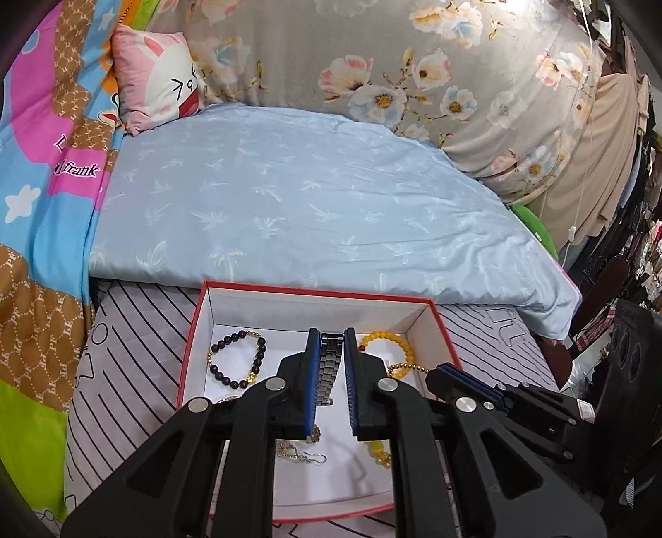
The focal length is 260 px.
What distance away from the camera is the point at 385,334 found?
281mm

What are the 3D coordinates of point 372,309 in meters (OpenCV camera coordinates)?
(0.041, 0.040, 0.252)

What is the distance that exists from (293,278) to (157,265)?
0.493 ft

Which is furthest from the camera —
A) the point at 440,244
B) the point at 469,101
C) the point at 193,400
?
the point at 469,101

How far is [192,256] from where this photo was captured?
24.7 centimetres

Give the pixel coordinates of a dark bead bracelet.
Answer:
[238,358]

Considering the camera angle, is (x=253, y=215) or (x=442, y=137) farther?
(x=442, y=137)

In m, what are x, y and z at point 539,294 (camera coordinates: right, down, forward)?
(0.467, 0.056, 0.427)

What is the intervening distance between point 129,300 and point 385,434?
285 mm

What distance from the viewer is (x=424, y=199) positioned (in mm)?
551

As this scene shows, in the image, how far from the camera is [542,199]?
0.908m

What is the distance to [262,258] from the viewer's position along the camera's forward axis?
27.6 centimetres

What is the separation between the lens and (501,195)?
1000 millimetres

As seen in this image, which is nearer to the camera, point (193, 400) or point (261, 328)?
point (193, 400)

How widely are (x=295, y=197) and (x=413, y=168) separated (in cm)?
50.2

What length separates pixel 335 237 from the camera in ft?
1.126

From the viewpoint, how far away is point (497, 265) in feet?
1.443

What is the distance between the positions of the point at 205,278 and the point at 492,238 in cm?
61.0
